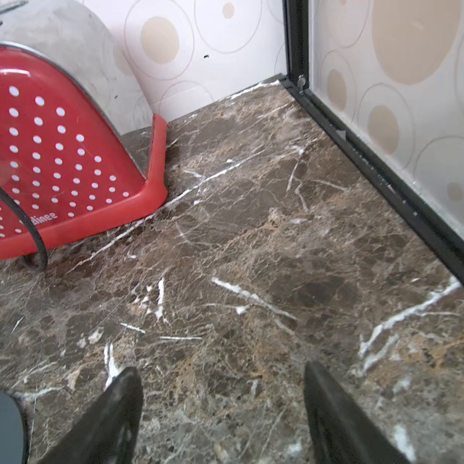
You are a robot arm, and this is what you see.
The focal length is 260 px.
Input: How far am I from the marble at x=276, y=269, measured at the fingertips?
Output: 5.9 in
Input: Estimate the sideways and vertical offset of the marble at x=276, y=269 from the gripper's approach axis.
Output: 1.9 in to the right, then 1.9 in down
